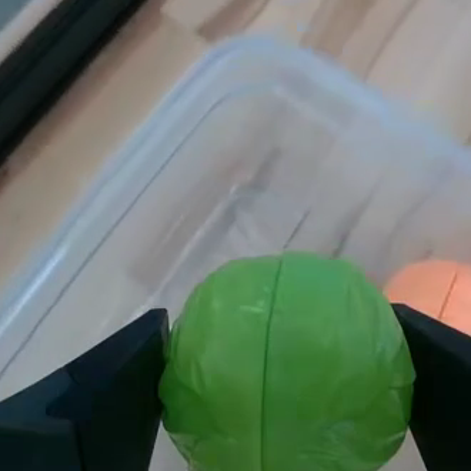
How much lateral travel brings the tool tip in line with the tub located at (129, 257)?
(A) right: 5.5 centimetres
(B) left: 5.5 centimetres
Answer:
(B)
distance gripper fingertips→the green ball?
(A) 7.6 centimetres
(B) 3.3 centimetres
(C) 11.6 centimetres
(D) 5.0 centimetres
Answer:
(B)
Please estimate how far the tub lies ahead of the gripper tips along its pointing axis.
(A) 8.9 centimetres
(B) 23.2 centimetres
(C) 14.4 centimetres
Answer:
(A)
